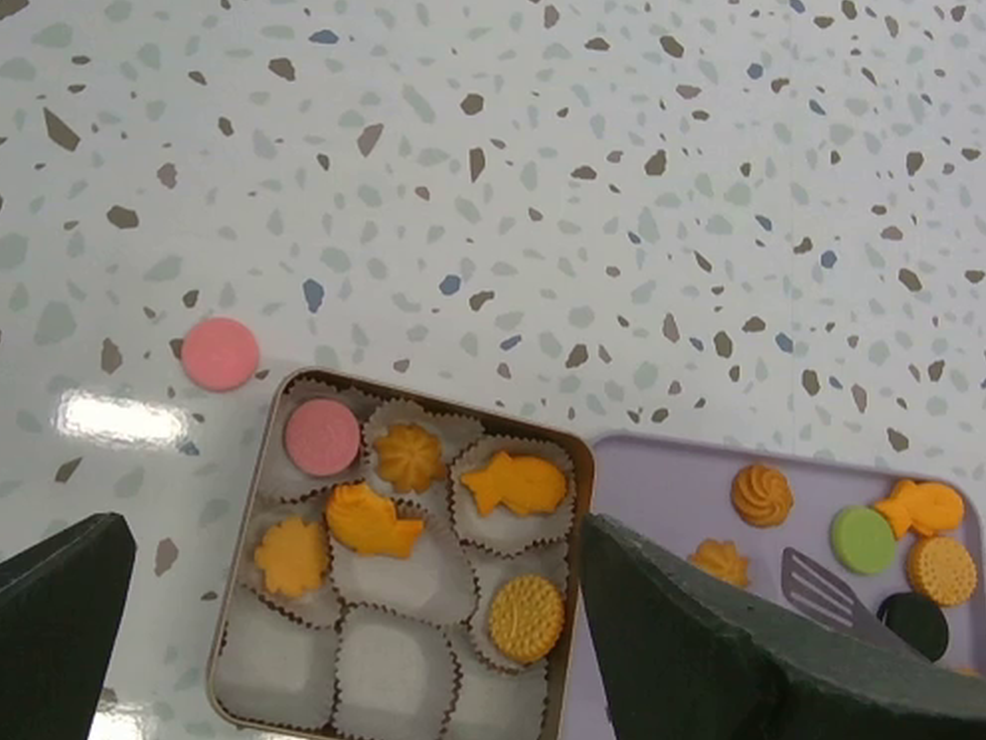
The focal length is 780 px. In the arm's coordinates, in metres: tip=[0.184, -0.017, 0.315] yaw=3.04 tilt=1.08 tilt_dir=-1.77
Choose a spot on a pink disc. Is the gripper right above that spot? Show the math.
Pink disc: pixel (323, 432)
Spot straight below the gripper: (274, 563)
Offset right in the picture ~ 0.024 m
Offset up in the picture ~ 0.073 m
Picture right, in the arm's axes = (cos(yaw), sin(yaw)) = (cos(3.04), sin(3.04)) = (-0.995, 0.101)
Picture up, in the arm's axes = (-sin(yaw), cos(yaw)) = (-0.101, -0.995)
Move = offset right * picture right + offset up * picture up = 0.024 * (-0.995, 0.101) + 0.073 * (-0.101, -0.995) = (-0.031, -0.070) m
New position = tip + move = (0.184, -0.017) + (-0.031, -0.070) = (0.153, -0.087) m
Distance to move = sqrt((-0.031)**2 + (-0.070)**2) = 0.077 m
Lined up (within 0.02 m)? 0.077 >= 0.02, so no
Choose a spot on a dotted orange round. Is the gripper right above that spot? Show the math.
Dotted orange round: pixel (525, 621)
Spot straight below the gripper: (274, 563)
Offset right in the picture ~ 0.139 m
Offset up in the picture ~ -0.030 m
Picture right, in the arm's axes = (cos(yaw), sin(yaw)) = (cos(3.04), sin(3.04)) = (-0.995, 0.101)
Picture up, in the arm's axes = (-sin(yaw), cos(yaw)) = (-0.101, -0.995)
Move = offset right * picture right + offset up * picture up = 0.139 * (-0.995, 0.101) + (-0.030) * (-0.101, -0.995) = (-0.135, 0.044) m
New position = tip + move = (0.184, -0.017) + (-0.135, 0.044) = (0.049, 0.027) m
Distance to move = sqrt((-0.135)**2 + 0.044**2) = 0.142 m
Lined up (within 0.02 m)? 0.142 >= 0.02, so no
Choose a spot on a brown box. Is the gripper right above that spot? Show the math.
Brown box: pixel (493, 422)
Spot straight below the gripper: (274, 563)
Offset right in the picture ~ 0.120 m
Offset up in the picture ~ 0.080 m
Picture right, in the arm's axes = (cos(yaw), sin(yaw)) = (cos(3.04), sin(3.04)) = (-0.995, 0.101)
Picture up, in the arm's axes = (-sin(yaw), cos(yaw)) = (-0.101, -0.995)
Move = offset right * picture right + offset up * picture up = 0.120 * (-0.995, 0.101) + 0.080 * (-0.101, -0.995) = (-0.127, -0.067) m
New position = tip + move = (0.184, -0.017) + (-0.127, -0.067) = (0.057, -0.084) m
Distance to move = sqrt((-0.127)**2 + (-0.067)**2) = 0.144 m
Lined up (within 0.02 m)? 0.144 >= 0.02, so no
